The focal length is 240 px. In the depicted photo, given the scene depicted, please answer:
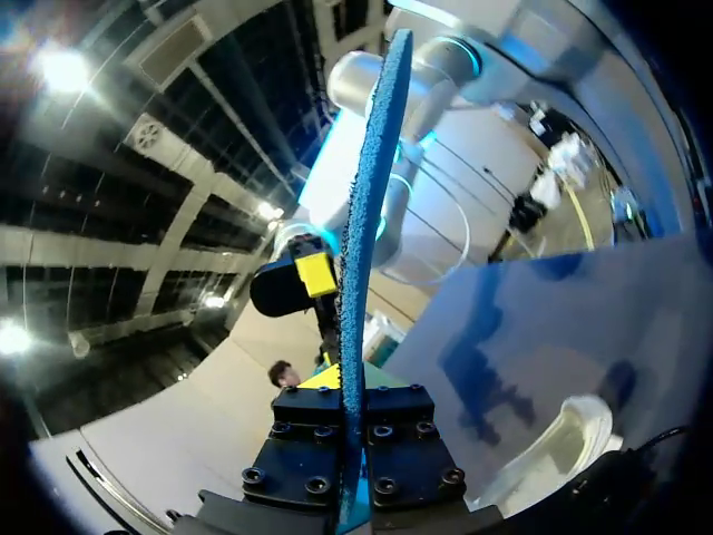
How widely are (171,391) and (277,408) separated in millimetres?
2535

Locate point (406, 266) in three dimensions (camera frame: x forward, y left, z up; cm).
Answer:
(212.1, -47.1, 5.7)

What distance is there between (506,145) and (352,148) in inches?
72.54

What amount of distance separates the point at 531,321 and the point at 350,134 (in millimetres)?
1551

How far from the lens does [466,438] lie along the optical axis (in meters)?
0.311

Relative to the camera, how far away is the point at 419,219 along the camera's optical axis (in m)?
2.092

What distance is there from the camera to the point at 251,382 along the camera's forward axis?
224.7 centimetres

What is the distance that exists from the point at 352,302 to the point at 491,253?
2.481 meters

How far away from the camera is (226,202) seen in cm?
457.8

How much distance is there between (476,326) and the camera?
0.548 metres

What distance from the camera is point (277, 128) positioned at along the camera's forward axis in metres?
4.431

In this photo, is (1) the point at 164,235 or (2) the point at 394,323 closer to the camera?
(2) the point at 394,323

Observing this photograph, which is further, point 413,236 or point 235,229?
point 235,229

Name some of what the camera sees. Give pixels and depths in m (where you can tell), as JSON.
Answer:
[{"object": "insole", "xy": [362, 212], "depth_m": 0.062}, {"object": "shoe", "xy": [567, 434]}]

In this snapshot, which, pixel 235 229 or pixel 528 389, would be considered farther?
pixel 235 229

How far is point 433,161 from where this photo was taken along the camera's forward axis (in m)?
2.054

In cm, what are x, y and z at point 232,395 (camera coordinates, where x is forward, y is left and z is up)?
(202.0, 129.9, -129.6)

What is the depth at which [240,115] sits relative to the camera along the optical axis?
3.365 metres
